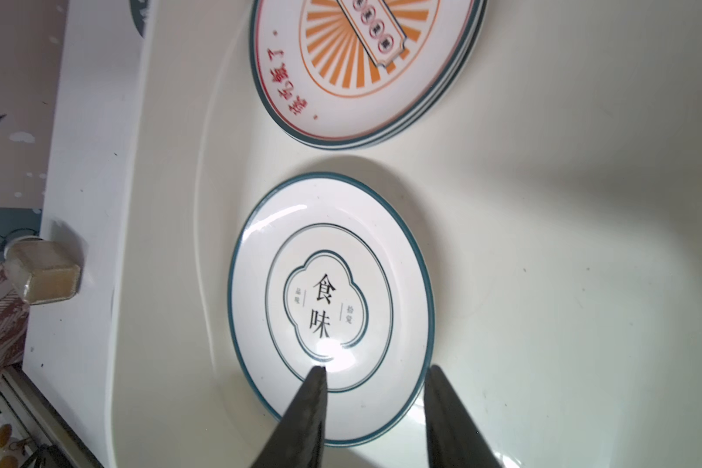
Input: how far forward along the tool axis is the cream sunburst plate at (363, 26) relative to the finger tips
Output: Looks like 175 mm.
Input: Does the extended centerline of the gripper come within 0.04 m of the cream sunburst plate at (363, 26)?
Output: No
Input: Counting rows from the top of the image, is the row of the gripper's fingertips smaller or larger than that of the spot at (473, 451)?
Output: The row number is smaller for the gripper's fingertips.
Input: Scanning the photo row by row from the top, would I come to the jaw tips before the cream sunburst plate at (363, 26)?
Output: No.
